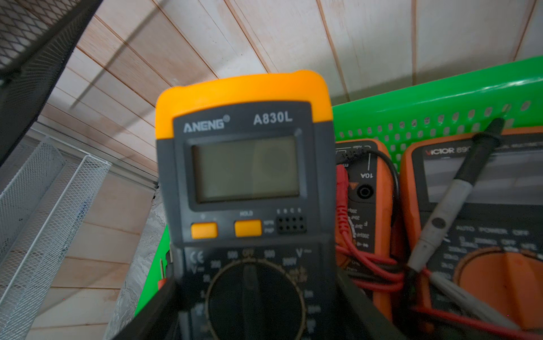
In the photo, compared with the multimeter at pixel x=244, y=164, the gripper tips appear lower.
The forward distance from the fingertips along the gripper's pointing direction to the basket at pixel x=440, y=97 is 2.7 inches.
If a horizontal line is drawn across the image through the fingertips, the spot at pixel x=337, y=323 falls below it.
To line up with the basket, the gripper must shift right.
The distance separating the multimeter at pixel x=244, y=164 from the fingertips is 2.4 inches.
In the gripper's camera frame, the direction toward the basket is up.
